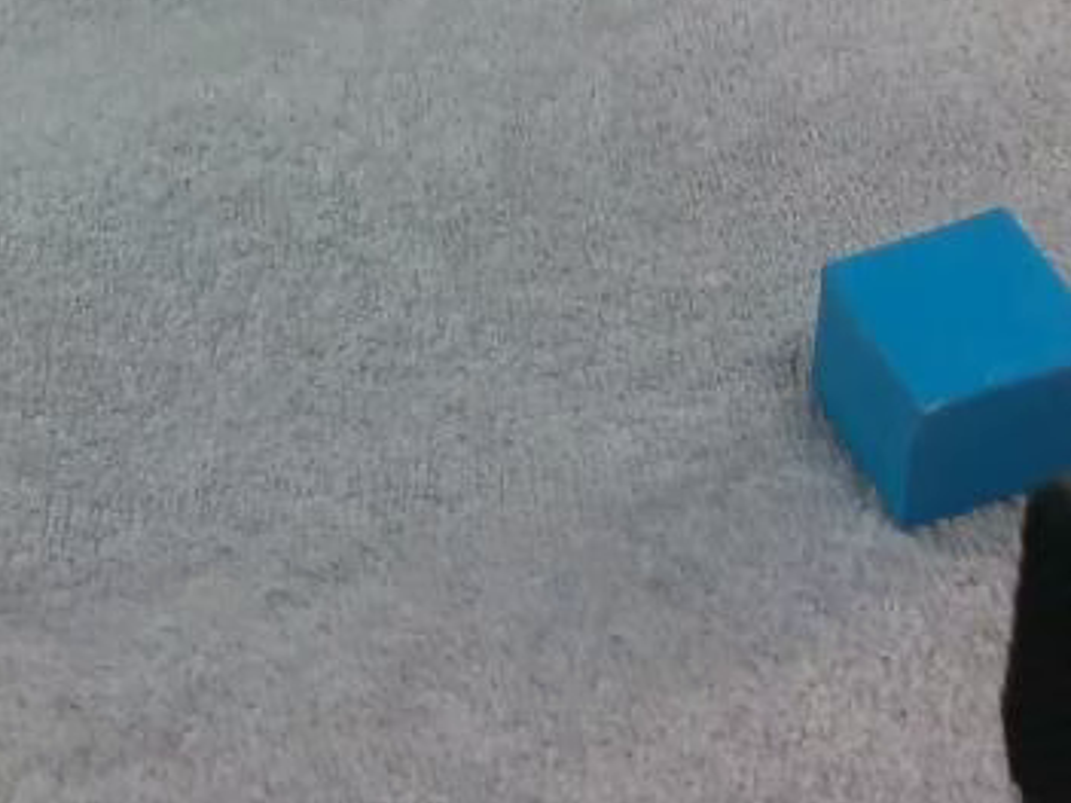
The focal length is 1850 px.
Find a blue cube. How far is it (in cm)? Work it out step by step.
Pixel: (959, 355)
Edges: (919, 237), (1003, 495)
Apparent span = sqrt((1003 - 919)**2 + (495 - 237)**2) = 271 px
Actual span ~ 4.7 cm
Distance = focal length * actual span / apparent span = 1850 * 4.7 / 271 = 32.1 cm
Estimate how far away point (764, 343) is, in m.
0.361
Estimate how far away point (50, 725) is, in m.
0.322
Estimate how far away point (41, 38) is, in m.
0.454
